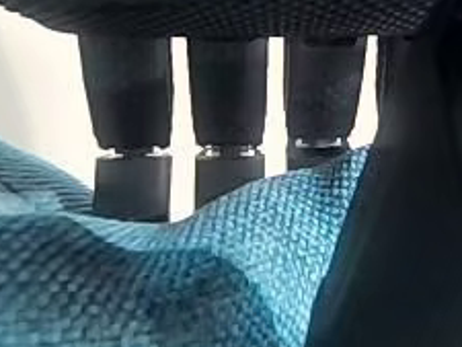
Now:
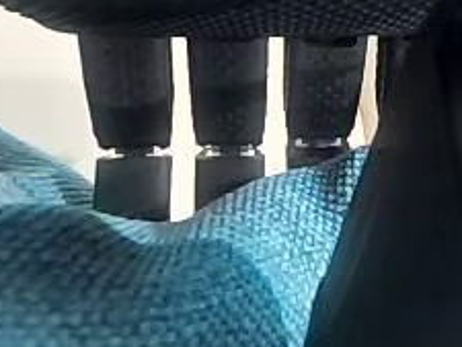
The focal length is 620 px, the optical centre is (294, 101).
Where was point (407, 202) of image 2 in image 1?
on the gripper
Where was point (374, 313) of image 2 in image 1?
on the gripper
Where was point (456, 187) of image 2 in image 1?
on the gripper
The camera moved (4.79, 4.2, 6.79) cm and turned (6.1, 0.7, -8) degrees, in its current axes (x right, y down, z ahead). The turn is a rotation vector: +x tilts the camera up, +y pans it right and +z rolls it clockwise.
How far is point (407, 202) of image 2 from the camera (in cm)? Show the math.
Same point in image 1: it moves with the camera, so can't triangulate
Estimated depth ≈ 7.1 cm
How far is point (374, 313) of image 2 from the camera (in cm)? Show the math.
Same point in image 1: it moves with the camera, so can't triangulate
Estimated depth ≈ 7.5 cm
